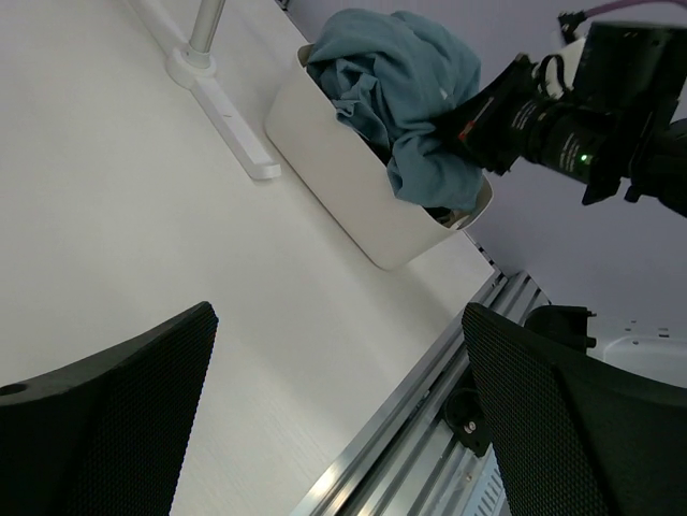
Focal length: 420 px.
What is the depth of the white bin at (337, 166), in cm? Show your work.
Real size ~ 25.8 cm
Edges: (283, 84), (418, 255)
Size in pixels = sqrt((418 - 283)**2 + (255 - 84)**2) = 218 px
Depth = focal length * real size / size in pixels = 420 * 25.8 / 218 = 49.7 cm
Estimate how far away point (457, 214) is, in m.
0.539
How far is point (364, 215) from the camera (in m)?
0.504
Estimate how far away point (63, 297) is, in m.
0.318
